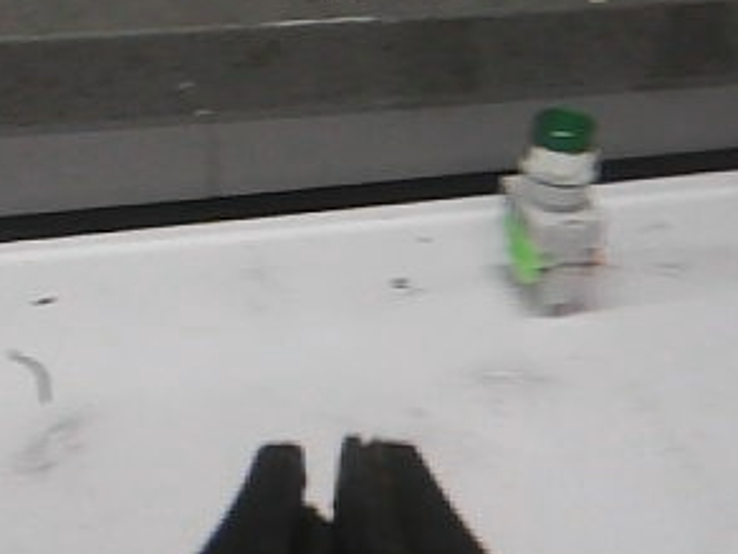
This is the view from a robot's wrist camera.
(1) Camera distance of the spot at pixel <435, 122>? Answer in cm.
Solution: 55.6 centimeters
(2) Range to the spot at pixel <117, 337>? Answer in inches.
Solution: 18.9 inches
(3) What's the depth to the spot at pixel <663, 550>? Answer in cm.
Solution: 41.0 centimeters
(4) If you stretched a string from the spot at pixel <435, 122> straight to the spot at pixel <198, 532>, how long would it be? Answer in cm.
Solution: 23.2 centimeters
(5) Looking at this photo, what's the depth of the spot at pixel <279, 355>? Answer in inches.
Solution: 18.8 inches
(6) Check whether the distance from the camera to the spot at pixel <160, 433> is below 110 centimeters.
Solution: yes
